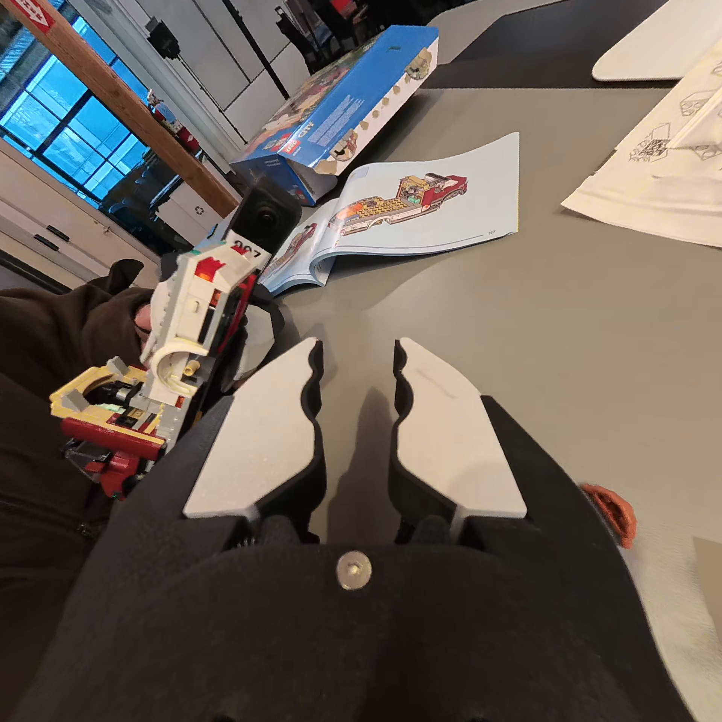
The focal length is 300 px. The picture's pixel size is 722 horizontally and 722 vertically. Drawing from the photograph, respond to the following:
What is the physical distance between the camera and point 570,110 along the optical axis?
23.7cm

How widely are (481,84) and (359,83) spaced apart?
0.460ft

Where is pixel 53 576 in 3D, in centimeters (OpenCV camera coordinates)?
(-24.3, 17.0, 23.9)

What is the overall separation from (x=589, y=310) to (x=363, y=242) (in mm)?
170

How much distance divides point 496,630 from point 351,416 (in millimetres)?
158

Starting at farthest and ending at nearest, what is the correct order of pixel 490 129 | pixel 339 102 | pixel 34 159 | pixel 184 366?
pixel 34 159 → pixel 339 102 → pixel 490 129 → pixel 184 366

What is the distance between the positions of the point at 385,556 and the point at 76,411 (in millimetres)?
199

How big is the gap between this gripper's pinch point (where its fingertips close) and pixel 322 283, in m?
0.17

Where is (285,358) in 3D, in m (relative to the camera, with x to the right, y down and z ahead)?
(-0.028, -0.001, 0.111)

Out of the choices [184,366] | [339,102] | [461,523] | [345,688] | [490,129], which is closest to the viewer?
[345,688]

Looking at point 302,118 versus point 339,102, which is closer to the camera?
point 339,102

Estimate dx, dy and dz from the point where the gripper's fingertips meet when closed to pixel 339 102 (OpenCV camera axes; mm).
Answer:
(-25, -299, 216)

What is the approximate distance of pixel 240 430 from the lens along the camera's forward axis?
0.08 meters

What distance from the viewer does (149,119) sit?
2194 millimetres

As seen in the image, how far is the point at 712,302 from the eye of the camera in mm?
127

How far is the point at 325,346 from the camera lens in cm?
25.3

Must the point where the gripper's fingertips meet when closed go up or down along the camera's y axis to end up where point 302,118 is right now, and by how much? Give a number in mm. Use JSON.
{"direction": "up", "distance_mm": 299}

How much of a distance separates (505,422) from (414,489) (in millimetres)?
34

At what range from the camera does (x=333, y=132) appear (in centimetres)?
34.4

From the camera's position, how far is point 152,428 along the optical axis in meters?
0.18

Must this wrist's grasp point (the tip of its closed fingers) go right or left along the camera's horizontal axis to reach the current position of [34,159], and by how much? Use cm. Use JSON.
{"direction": "left", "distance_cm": 375.5}

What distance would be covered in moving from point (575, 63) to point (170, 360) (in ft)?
1.31

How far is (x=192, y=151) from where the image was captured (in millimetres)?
2452

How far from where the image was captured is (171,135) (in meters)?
2.29

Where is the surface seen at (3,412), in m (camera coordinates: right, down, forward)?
(-0.311, 0.045, 0.263)

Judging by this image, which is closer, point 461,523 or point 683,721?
point 683,721

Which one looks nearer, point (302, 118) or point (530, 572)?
point (530, 572)
